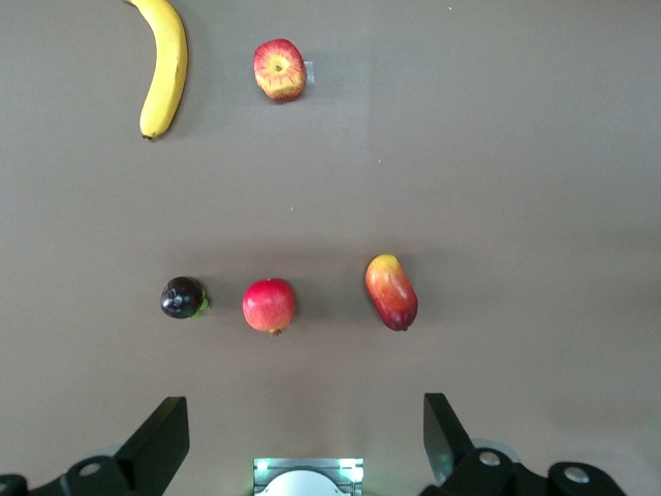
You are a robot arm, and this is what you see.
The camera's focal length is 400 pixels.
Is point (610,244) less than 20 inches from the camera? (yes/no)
No.
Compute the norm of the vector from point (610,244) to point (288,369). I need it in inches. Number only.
21.7
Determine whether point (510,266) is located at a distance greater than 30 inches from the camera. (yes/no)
No.
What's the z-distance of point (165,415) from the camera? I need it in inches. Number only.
5.4
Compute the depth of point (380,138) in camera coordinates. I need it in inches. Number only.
22.8
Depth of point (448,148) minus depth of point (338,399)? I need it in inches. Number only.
-3.7
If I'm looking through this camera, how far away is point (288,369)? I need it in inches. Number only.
26.1
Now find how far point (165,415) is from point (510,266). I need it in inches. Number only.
23.4
